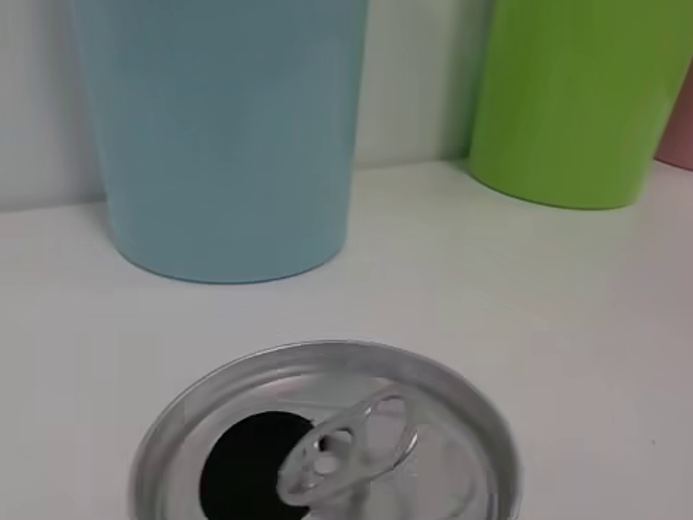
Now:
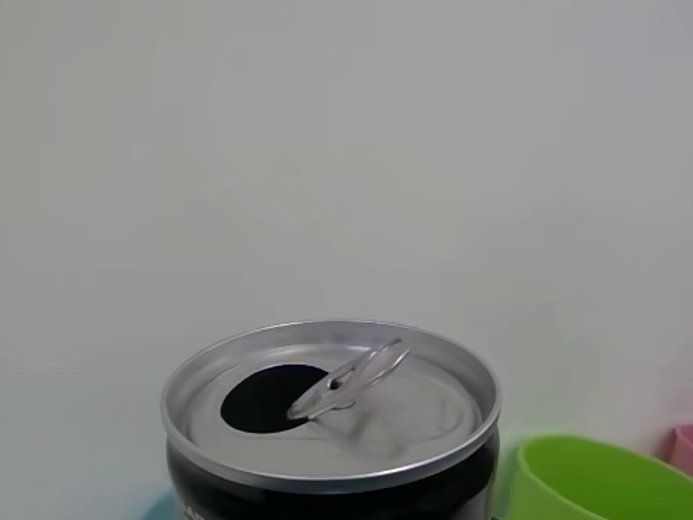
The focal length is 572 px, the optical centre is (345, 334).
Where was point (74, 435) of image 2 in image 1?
out of view
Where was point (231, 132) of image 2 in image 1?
out of view
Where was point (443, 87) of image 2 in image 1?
out of view
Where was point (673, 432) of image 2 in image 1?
out of view
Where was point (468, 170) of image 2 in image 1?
out of view
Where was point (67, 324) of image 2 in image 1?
out of view
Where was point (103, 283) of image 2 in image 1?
out of view
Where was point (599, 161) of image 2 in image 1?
out of view
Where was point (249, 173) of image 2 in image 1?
out of view
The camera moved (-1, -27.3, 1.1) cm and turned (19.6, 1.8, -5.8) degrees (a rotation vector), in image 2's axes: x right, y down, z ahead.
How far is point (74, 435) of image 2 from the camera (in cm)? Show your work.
Match in image 1: out of view, so can't triangulate
Estimated depth ≈ 33.8 cm
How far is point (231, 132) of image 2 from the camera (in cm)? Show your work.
Match in image 1: out of view, so can't triangulate
Estimated depth ≈ 33.0 cm
